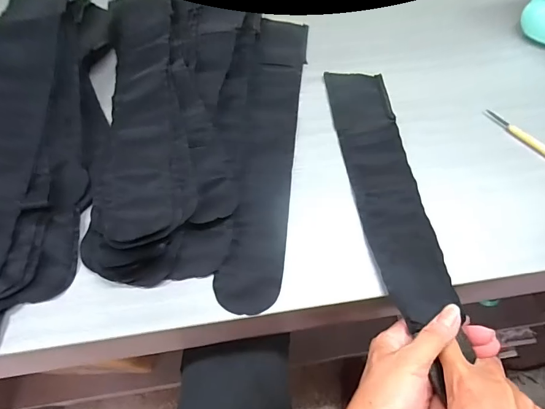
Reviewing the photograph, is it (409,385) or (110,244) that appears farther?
(110,244)

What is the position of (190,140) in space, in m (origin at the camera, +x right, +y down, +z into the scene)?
(-0.089, -0.069, 0.402)

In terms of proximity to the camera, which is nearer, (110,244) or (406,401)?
(406,401)

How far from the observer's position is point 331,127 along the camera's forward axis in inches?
17.77

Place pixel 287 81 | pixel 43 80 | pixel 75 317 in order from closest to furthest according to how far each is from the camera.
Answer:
pixel 75 317 < pixel 43 80 < pixel 287 81

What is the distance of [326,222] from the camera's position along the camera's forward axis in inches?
15.58

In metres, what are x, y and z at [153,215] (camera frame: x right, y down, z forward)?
(-0.116, 0.011, 0.364)

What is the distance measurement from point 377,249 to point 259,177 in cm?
14.4

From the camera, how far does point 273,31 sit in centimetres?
52.8

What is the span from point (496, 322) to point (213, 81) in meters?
0.827

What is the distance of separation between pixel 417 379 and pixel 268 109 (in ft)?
1.070

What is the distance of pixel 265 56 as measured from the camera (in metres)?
0.500

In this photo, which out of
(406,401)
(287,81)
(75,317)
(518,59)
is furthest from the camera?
(518,59)

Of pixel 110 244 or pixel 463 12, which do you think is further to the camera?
pixel 463 12

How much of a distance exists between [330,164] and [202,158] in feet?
0.475

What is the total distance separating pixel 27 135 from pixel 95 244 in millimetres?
146

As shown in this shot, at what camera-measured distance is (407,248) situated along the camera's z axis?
0.362m

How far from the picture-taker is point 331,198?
407mm

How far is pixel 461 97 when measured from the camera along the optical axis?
0.609 m

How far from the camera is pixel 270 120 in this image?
1.471ft

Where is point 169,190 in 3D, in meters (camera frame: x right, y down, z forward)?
(-0.104, -0.014, 0.372)

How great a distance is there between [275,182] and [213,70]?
0.558 ft

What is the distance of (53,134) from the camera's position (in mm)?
409
